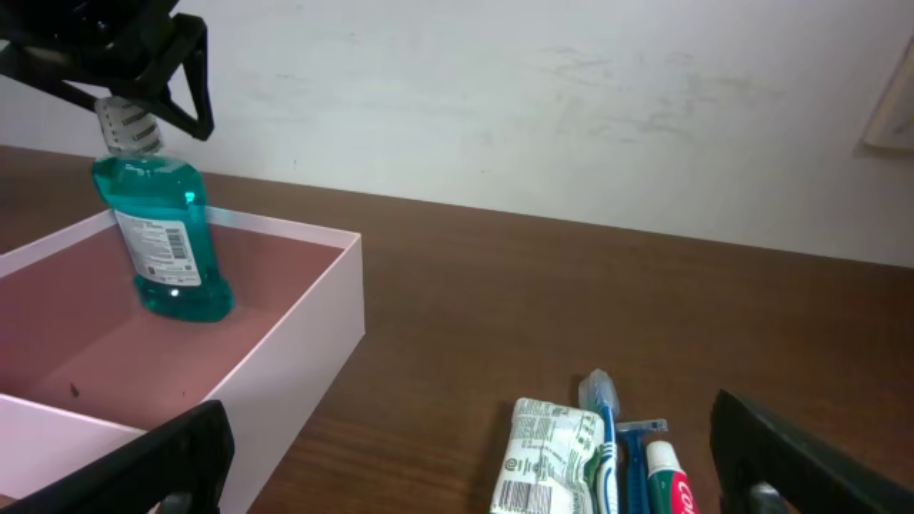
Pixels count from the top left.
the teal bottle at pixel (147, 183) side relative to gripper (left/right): left
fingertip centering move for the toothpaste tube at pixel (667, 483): 4.7 inches to the right, 5.9 inches down
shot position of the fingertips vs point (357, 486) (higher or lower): higher
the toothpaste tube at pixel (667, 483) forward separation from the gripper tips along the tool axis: 4.3 inches
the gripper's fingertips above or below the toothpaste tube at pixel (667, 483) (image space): above
